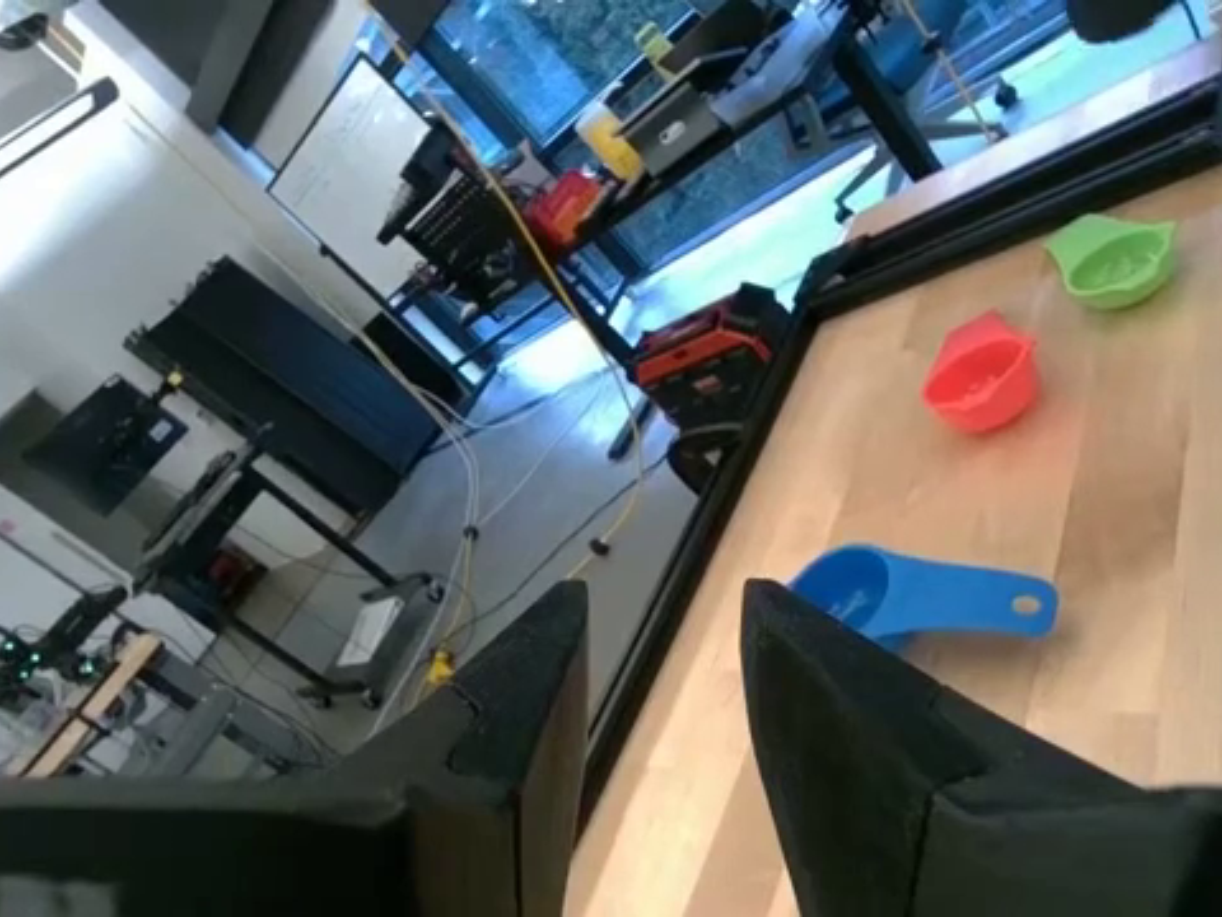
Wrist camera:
The distance between the lens and the green cup is 46 cm.
The real-world width of the green cup is close to 7 cm.
